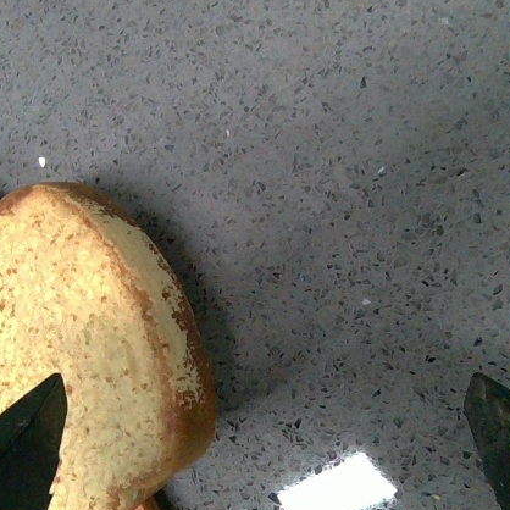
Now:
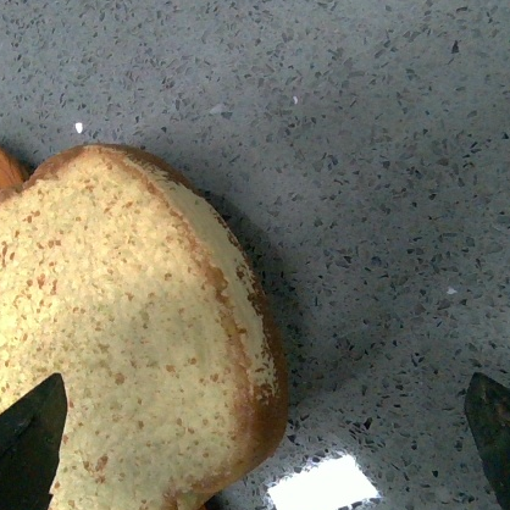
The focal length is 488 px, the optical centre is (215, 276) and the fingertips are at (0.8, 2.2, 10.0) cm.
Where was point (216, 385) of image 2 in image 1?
[146, 393]
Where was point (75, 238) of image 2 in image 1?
[28, 266]
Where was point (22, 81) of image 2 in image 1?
out of view
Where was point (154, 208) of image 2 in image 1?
[90, 239]
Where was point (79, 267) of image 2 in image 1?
[33, 292]
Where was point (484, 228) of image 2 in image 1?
[392, 245]
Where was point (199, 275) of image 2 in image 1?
[128, 297]
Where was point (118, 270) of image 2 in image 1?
[64, 294]
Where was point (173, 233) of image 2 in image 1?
[107, 261]
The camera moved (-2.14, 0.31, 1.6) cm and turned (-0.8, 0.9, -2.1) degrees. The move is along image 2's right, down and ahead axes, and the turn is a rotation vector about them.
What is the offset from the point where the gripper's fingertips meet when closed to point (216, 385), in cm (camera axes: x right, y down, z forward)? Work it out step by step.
Same point in image 1: (146, 393)
Lens distortion: small
Corrected for the turn = (146, 393) rotated by (0.8, -0.9, 2.1) degrees = (134, 383)
Parallax in x = 134 - 216 = -82 px
Pixels from centre = 134 - 215 = -81 px
Depth = (focal length * move right - pixels from centre * move ahead) / parallax = (488 * (-2.14) - (-81) * 1.6) / (-82) = (-1044.32 - (-129.6)) / (-82) = -914.72 / (-82) = 11.2 cm
Right of the camera = (x - centre x) * depth / focal length = (216 - 215) * 11.2 / 488 = 0.0 cm
Down from the camera = (y - centre y) * depth / focal length = (385 - 276) * 11.2 / 488 = 2.5 cm
Offset = (right, down, depth) - fingertips = (0.0, 2.5, 11.2) - (0.8, 2.2, 10.0) = (-0.8, 0.3, 1.2) cm
Between the fingers? maybe
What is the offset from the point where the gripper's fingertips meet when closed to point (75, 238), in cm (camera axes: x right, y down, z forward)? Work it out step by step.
Same point in image 1: (28, 266)
Lens distortion: small
Corrected for the turn = (28, 266) rotated by (0.8, -0.9, 2.1) degrees = (20, 252)
Parallax in x = 20 - 75 = -55 px
Pixels from centre = 20 - 215 = -195 px
Depth = (focal length * move right - pixels from centre * move ahead) / parallax = (488 * (-2.14) - (-195) * 1.6) / (-55) = (-1044.32 - (-312)) / (-55) = -732.32 / (-55) = 13.3 cm
Right of the camera = (x - centre x) * depth / focal length = (75 - 215) * 13.3 / 488 = -3.8 cm
Down from the camera = (y - centre y) * depth / focal length = (238 - 276) * 13.3 / 488 = -1.0 cm
Offset = (right, down, depth) - fingertips = (-3.8, -1.0, 13.3) - (0.8, 2.2, 10.0) = (-4.6, -3.2, 3.3) cm
Between the fingers? no
